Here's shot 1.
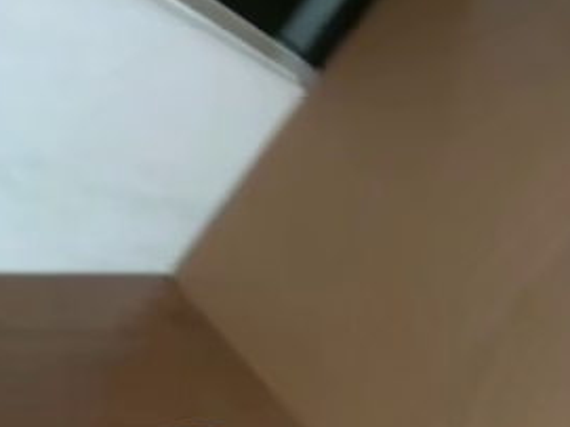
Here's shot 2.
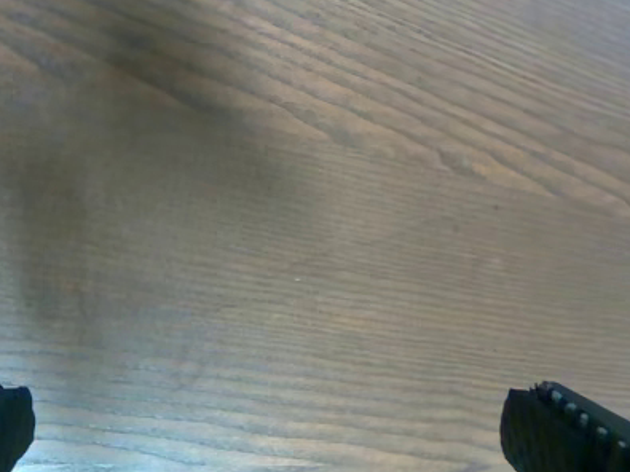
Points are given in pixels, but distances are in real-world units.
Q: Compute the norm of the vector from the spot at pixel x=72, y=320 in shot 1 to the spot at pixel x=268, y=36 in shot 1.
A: 468 mm.
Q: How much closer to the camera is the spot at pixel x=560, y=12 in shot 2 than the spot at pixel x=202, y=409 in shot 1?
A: 418 mm.
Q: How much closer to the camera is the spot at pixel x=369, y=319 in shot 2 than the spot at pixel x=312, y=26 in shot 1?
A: 718 mm.
